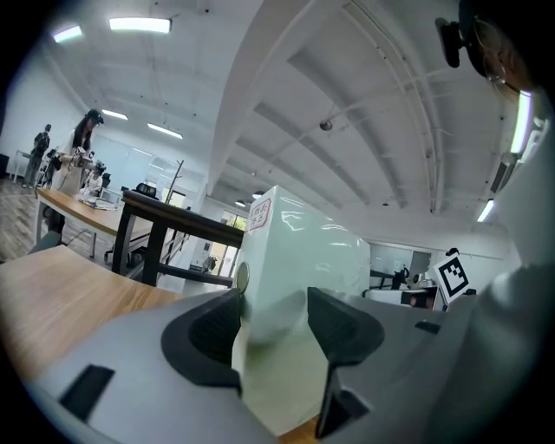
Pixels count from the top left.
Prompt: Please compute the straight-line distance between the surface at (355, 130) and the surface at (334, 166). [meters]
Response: The distance separating the surface at (355, 130) and the surface at (334, 166) is roughly 1.717m.

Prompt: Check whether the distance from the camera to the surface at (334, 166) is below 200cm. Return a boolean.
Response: False

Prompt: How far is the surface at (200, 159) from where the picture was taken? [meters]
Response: Looking through the camera, the surface at (200, 159) is about 4.319m away.

